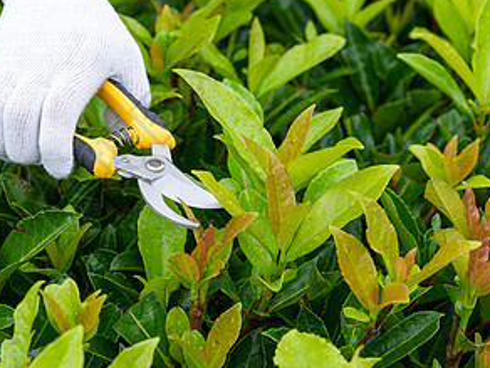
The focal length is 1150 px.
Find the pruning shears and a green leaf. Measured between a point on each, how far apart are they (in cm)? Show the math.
Pruning shears: at (141, 167), depth ~ 73.1 cm
Green leaf: at (339, 207), depth ~ 68.5 cm
Difference in the image plane ~ 12.0 cm
Depth difference = 73.1 - 68.5 = 4.6 cm
Distance = sqrt(difference in the image plane**2 + depth difference**2) = sqrt(12.0**2 + 4.6**2) = 12.9 cm
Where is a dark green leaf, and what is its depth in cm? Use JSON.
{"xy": [403, 338], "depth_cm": 67.8}
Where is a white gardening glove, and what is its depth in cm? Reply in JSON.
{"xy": [46, 69], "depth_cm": 74.4}
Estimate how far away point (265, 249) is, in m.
0.697
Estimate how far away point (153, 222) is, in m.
0.723
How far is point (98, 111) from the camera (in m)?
0.833
